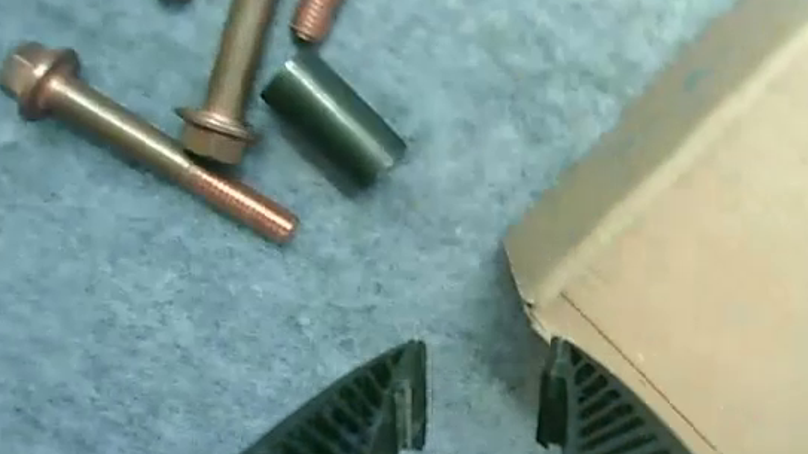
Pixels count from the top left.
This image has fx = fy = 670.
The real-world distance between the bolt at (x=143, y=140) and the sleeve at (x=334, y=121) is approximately 1.9 in.
